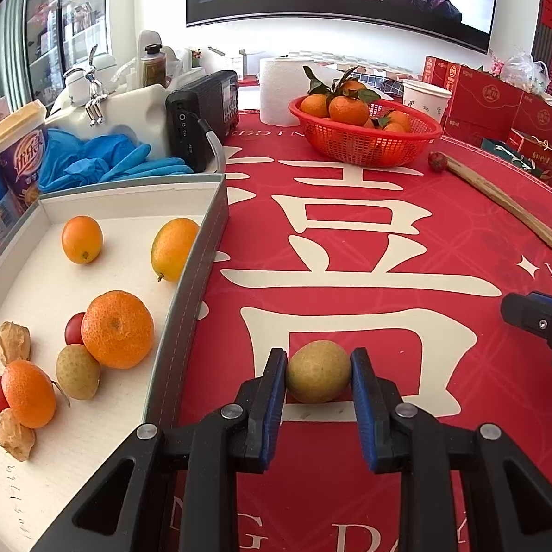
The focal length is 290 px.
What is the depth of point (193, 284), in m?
0.133
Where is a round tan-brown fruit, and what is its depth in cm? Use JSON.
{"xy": [317, 373], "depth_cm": 10.3}
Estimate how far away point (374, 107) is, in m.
0.328
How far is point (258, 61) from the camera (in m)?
1.315
